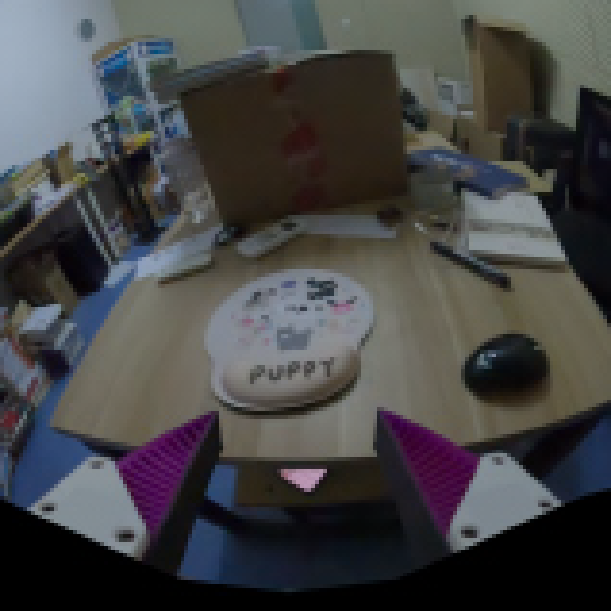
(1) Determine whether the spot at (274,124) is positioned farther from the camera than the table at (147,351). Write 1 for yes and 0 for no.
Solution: 1
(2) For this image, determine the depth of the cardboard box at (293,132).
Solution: ~22.9 inches
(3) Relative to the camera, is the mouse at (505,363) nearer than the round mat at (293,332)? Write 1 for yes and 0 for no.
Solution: 1
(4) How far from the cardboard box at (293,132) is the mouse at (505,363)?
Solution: ~21.0 inches
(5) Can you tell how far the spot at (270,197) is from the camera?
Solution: ~26.5 inches
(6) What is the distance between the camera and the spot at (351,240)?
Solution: ~23.0 inches
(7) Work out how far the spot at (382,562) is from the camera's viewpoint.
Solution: ~27.6 inches
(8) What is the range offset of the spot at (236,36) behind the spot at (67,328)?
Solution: ~53.7 inches
